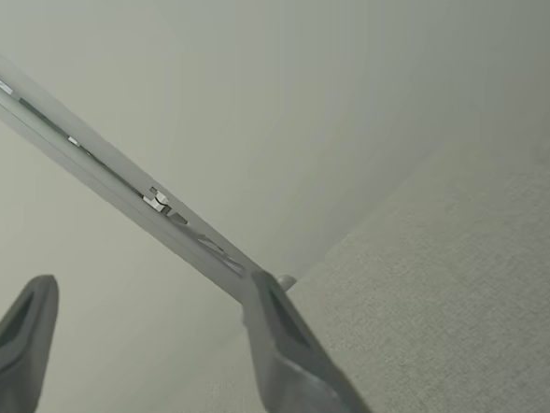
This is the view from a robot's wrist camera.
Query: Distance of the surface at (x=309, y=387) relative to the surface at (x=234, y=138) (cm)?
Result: 62.9 centimetres
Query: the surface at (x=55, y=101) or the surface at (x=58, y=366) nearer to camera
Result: The surface at (x=55, y=101)
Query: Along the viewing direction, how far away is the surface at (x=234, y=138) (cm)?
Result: 69.3 centimetres
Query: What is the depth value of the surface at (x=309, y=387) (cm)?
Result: 8.1 centimetres
